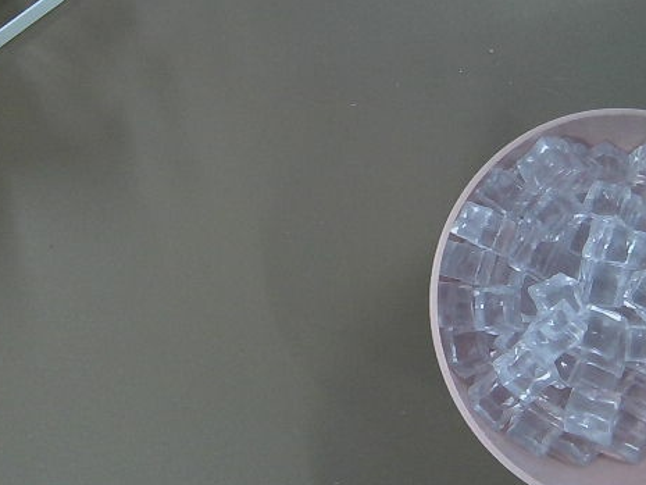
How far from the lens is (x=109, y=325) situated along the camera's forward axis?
405 millimetres

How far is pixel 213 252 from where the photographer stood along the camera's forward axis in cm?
41.1

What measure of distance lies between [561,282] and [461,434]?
0.118 m

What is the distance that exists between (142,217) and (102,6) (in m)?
0.146

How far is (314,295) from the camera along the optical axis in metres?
0.411

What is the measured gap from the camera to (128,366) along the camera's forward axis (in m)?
0.403

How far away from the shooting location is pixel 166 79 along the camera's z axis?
42.0cm

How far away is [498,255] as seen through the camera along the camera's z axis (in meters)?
0.350

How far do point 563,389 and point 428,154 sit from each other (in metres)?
0.163

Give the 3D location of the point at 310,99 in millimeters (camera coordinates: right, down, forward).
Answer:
(-8, -94, 422)

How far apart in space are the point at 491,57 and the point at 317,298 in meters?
0.197

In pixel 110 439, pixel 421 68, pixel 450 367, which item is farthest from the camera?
pixel 421 68

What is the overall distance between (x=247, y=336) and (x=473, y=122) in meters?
0.202

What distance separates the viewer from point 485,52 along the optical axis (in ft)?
1.408

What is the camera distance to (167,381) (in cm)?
40.3

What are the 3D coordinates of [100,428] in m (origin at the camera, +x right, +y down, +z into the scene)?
(-0.136, 0.114, 0.399)

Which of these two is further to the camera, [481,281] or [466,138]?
[466,138]

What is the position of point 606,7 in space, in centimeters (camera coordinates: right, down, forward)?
(19.3, -16.0, 43.5)

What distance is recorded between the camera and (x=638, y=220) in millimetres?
359

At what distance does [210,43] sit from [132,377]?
0.220 meters

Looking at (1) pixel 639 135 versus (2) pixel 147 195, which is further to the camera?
(2) pixel 147 195

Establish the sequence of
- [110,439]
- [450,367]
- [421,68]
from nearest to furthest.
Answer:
[450,367], [110,439], [421,68]
